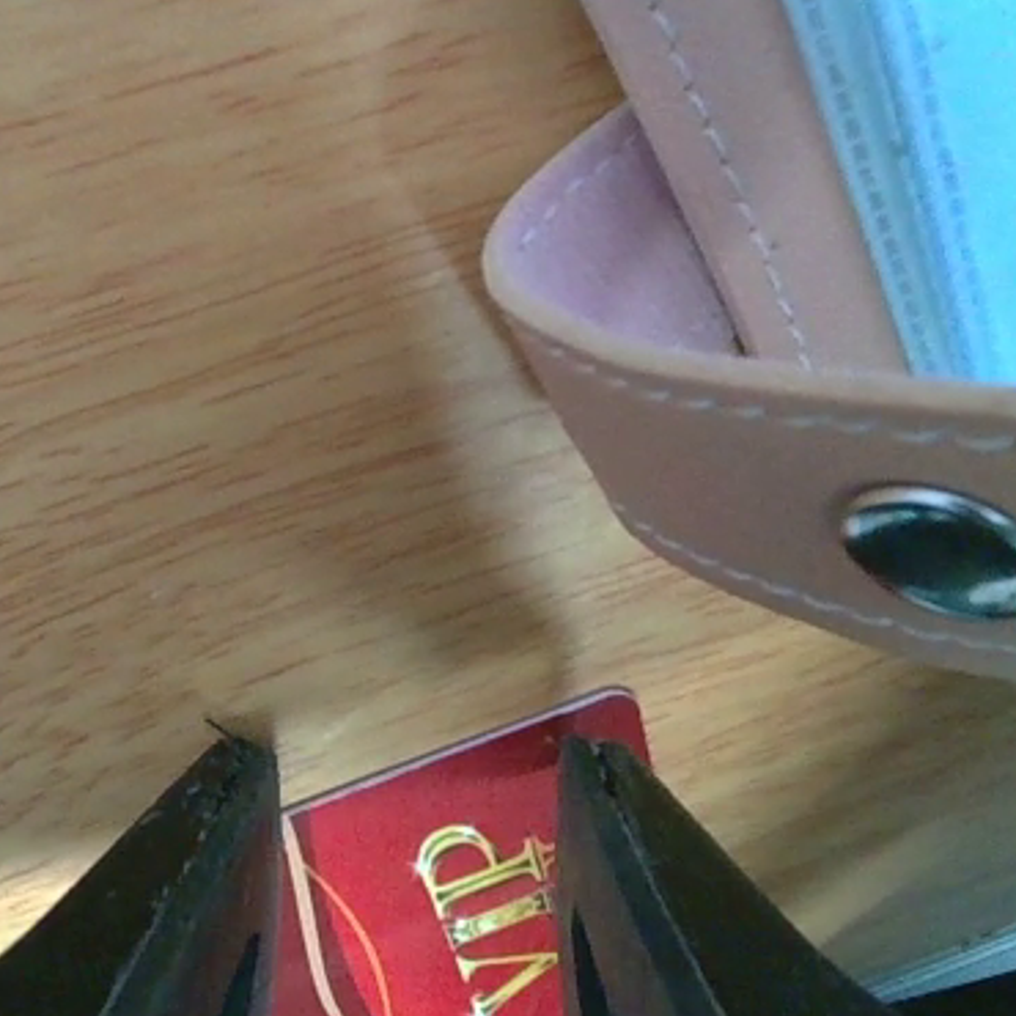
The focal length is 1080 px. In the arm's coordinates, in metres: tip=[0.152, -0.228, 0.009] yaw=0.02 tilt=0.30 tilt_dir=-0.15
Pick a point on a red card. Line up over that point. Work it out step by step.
Red card: pixel (416, 962)
Spot straight below the gripper: (408, 772)
Gap right in the image ≈ 0.000 m
Gap up in the image ≈ -0.026 m
Image right, in the arm's axes = (cos(yaw), sin(yaw)) = (cos(0.02), sin(0.02)) = (1.000, 0.020)
Image up, in the arm's axes = (-sin(yaw), cos(yaw)) = (-0.020, 1.000)
Move = gap right · image right + gap up · image up = 0.000 · (1.000, 0.020) + (-0.026) · (-0.020, 1.000) = (0.001, -0.026) m
New position = tip + move = (0.152, -0.228) + (0.001, -0.026) = (0.153, -0.254) m
Length of the move = √(0.001² + (-0.026)²) = 0.026 m
Lined up already (within 0.02 m)? 0.026 ≥ 0.02, so no
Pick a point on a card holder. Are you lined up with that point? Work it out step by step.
Card holder: pixel (753, 303)
Spot straight below the gripper: (408, 772)
Gap right in the image ≈ 0.026 m
Gap up in the image ≈ 0.044 m
Image right, in the arm's axes = (cos(yaw), sin(yaw)) = (cos(0.02), sin(0.02)) = (1.000, 0.020)
Image up, in the arm's axes = (-sin(yaw), cos(yaw)) = (-0.020, 1.000)
Move = gap right · image right + gap up · image up = 0.026 · (1.000, 0.020) + 0.044 · (-0.020, 1.000) = (0.025, 0.045) m
New position = tip + move = (0.152, -0.228) + (0.025, 0.045) = (0.177, -0.183) m
Length of the move = √(0.025² + 0.045²) = 0.051 m
Lined up (within 0.02 m)? 0.051 ≥ 0.02, so no
